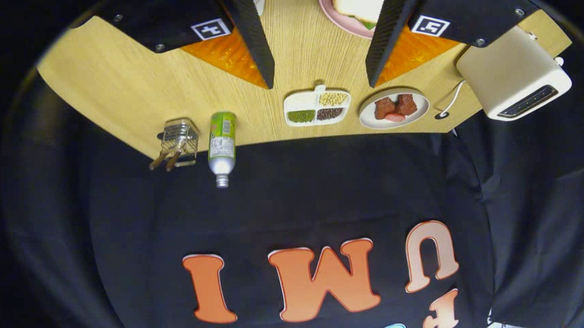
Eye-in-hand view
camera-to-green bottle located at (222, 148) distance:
451 millimetres.
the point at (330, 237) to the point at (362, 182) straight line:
256 millimetres.
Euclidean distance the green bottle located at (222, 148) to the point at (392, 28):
423 millimetres.
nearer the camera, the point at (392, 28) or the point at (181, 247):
The point at (392, 28).
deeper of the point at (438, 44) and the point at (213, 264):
The point at (213, 264).
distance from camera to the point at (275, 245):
670 millimetres.
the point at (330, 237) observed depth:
695 millimetres.
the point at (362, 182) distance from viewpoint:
778 millimetres.
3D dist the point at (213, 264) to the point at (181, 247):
132 millimetres.
